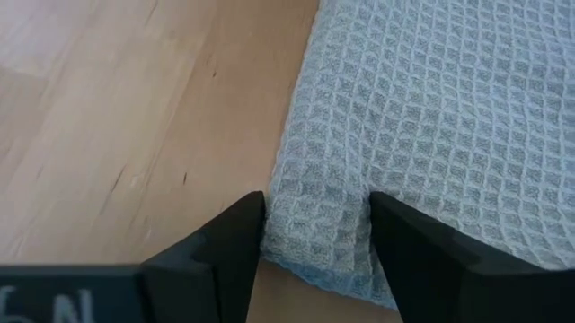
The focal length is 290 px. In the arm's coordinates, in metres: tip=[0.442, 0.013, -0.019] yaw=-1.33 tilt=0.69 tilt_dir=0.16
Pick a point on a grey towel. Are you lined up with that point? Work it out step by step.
Grey towel: pixel (432, 117)
Spot straight below the gripper: (314, 210)
Offset right in the picture ≈ 0.048 m
Offset up in the picture ≈ 0.038 m
Picture right, in the arm's axes = (cos(yaw), sin(yaw)) = (cos(-1.33), sin(-1.33)) = (0.238, -0.971)
Picture up, in the arm's axes = (-sin(yaw), cos(yaw)) = (0.971, 0.238)
Move = offset right × picture right + offset up × picture up = 0.048 × (0.238, -0.971) + 0.038 × (0.971, 0.238) = (0.048, -0.038) m
New position = tip + move = (0.442, 0.013) + (0.048, -0.038) = (0.490, -0.025) m
Distance to move = √(0.048² + (-0.038)²) = 0.061 m
Lined up (within 0.02 m)? 0.061 ≥ 0.02, so no
